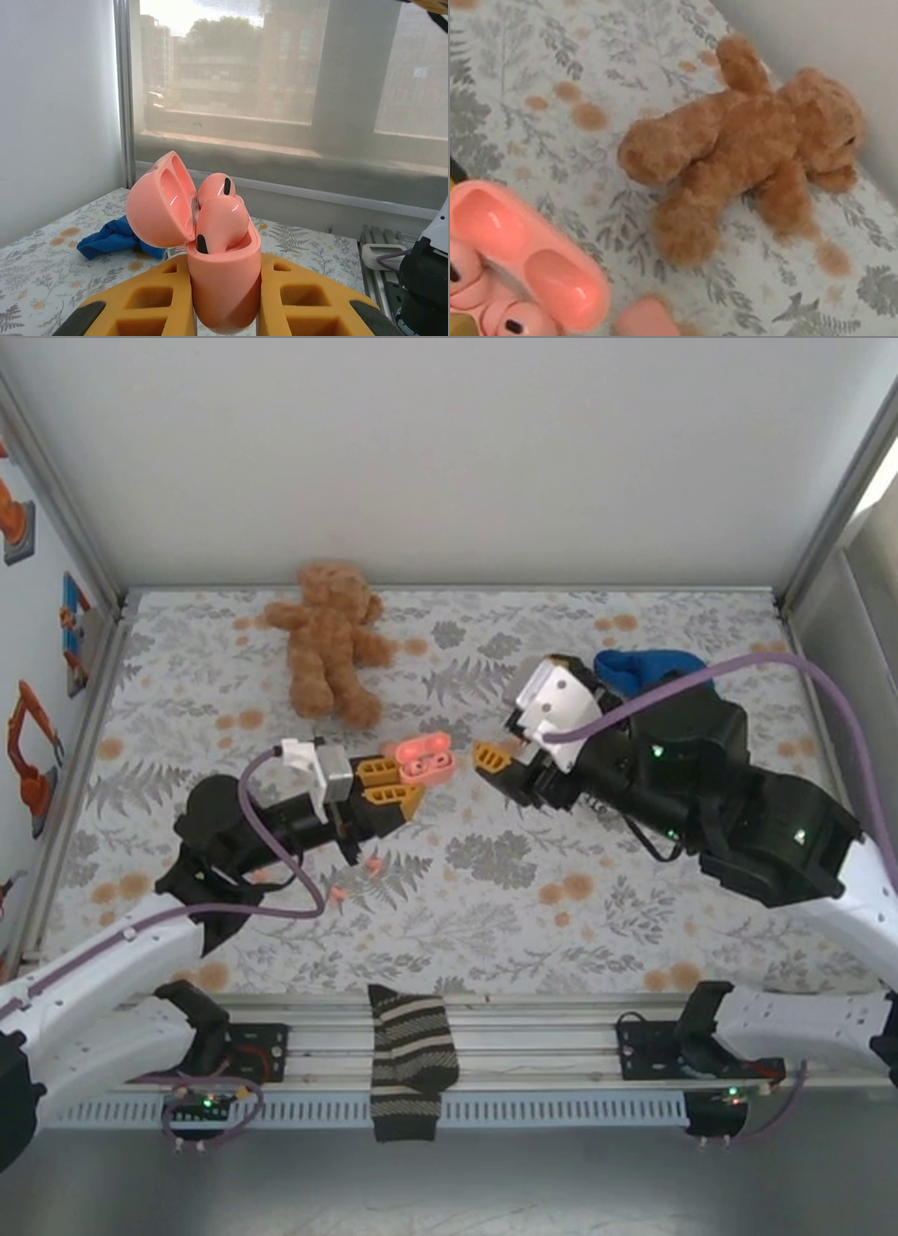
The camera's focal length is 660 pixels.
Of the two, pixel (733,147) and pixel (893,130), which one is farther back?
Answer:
The farther one is pixel (893,130).
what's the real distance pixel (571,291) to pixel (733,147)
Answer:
They're about 451 millimetres apart.
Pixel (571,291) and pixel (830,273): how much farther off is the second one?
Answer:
Pixel (830,273) sits 462 millimetres further back.
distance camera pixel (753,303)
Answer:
That's 617 millimetres.
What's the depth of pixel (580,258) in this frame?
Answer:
That's 204 millimetres.
